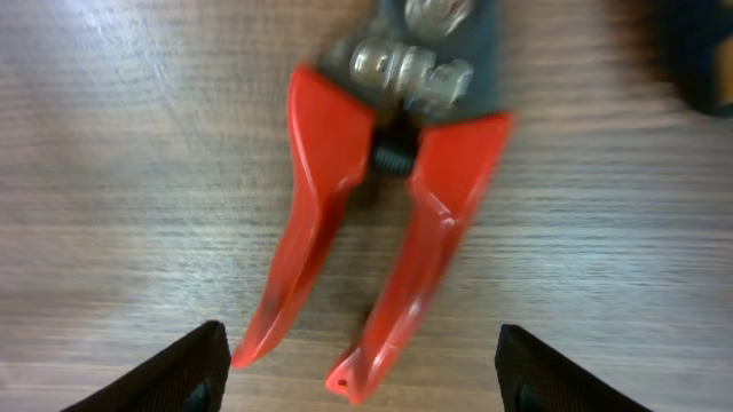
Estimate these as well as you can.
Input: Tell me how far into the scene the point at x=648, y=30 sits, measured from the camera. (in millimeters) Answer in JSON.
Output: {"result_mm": 84}
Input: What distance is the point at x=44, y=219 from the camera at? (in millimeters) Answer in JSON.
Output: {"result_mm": 117}
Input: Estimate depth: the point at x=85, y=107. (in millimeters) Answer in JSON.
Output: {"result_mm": 100}
